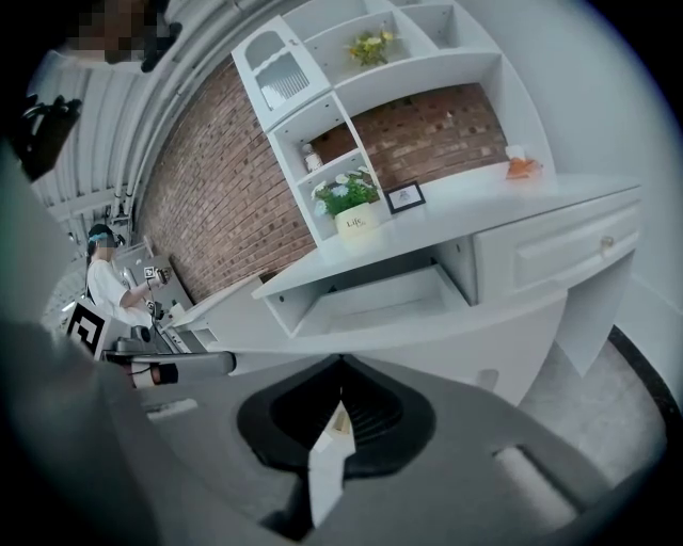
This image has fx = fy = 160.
Which is nearer in depth, the spot at 336,282 or the open drawer at pixel 374,301?

The open drawer at pixel 374,301, by the look of it.

For this image, determine the depth of the spot at 345,218.

I'd estimate 0.429m.

What distance is the spot at 206,270 from the camera at?

1.321m.

